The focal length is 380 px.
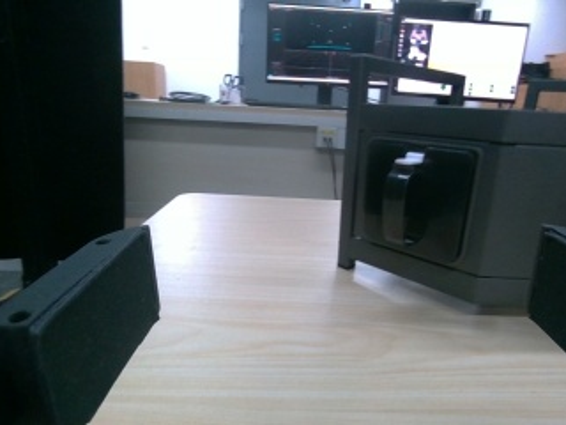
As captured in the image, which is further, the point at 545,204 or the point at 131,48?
the point at 131,48

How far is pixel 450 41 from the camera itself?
5.697ft

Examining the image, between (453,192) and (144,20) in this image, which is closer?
(453,192)

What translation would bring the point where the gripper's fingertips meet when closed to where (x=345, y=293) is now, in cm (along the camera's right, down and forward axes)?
(2.6, 4.8, 14.5)

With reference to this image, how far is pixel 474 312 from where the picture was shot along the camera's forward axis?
0.772 ft

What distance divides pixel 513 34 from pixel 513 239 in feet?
6.376

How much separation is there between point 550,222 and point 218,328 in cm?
19.3

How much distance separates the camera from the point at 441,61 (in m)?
1.761

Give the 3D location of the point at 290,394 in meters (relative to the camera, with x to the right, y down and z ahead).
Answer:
(0.003, 0.076, 0.160)

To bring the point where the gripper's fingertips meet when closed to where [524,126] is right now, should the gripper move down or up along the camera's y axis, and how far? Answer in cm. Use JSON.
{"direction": "up", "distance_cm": 5.1}

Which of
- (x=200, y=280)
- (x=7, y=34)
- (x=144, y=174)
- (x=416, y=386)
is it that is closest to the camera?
(x=416, y=386)

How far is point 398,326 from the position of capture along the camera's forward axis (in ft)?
0.708

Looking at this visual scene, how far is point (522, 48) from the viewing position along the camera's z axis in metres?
1.707

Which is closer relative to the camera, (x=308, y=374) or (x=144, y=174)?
(x=308, y=374)

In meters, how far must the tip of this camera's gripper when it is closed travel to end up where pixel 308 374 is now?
0.089

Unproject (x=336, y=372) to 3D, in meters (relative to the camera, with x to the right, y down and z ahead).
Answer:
(0.025, 0.073, 0.174)

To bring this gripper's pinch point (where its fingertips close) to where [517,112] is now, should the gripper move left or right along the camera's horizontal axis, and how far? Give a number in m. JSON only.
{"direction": "right", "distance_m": 0.105}

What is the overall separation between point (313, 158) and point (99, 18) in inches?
35.23

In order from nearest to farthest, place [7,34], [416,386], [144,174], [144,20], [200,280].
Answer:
[416,386] → [200,280] → [7,34] → [144,174] → [144,20]

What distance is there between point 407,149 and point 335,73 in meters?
1.753

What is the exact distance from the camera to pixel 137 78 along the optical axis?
394.9 centimetres

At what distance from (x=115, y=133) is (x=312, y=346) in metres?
1.282

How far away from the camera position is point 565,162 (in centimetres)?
19.7

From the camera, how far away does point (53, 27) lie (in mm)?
1220

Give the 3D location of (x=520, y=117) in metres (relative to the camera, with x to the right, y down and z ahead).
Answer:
(0.123, -0.049, 0.192)

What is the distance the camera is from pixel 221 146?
1612mm

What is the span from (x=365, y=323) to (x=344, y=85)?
180.6cm
